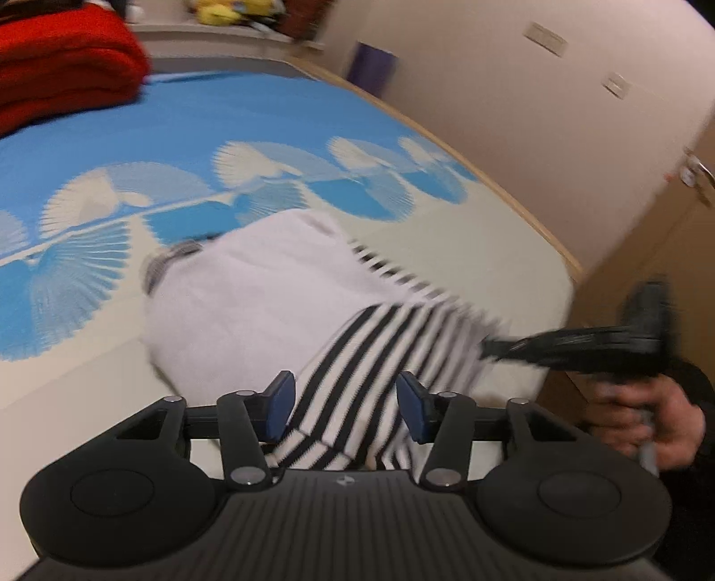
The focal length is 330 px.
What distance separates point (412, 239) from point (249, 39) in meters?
1.202

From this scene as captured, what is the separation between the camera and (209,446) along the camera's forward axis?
0.227 metres

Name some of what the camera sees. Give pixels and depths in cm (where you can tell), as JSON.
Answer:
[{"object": "red folded blanket", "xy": [58, 76]}, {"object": "garment", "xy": [277, 304]}, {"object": "bed", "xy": [514, 250], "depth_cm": 75.1}]

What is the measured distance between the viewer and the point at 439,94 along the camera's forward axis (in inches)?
47.78

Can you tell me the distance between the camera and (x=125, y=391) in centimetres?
22.4

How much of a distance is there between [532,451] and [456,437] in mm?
20

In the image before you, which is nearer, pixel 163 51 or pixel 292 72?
pixel 163 51

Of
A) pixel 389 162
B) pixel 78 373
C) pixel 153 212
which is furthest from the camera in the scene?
pixel 389 162

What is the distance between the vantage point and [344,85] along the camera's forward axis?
114.1 centimetres

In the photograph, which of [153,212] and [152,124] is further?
[152,124]

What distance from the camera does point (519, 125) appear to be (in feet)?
3.544

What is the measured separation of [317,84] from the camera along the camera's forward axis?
110.2 centimetres

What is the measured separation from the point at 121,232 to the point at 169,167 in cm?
16.9

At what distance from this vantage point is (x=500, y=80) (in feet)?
3.404

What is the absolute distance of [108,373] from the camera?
225 mm

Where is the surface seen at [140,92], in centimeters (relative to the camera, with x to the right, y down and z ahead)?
(-53.4, -53.1, 59.8)

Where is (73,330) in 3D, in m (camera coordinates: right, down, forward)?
(-0.262, 0.029, 0.235)

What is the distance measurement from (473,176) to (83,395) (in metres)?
1.132
